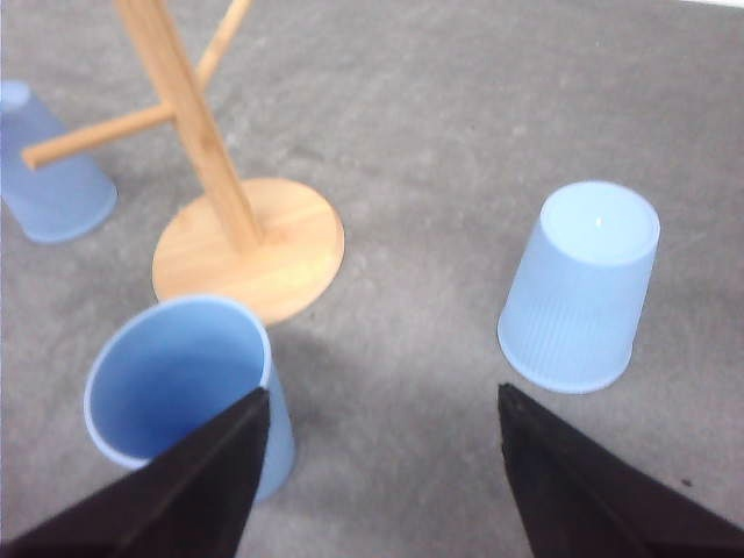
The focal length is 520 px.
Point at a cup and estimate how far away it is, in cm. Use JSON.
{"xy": [570, 319], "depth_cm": 28.1}
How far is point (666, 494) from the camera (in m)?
0.08
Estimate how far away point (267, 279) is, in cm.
38.5
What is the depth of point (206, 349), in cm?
28.4
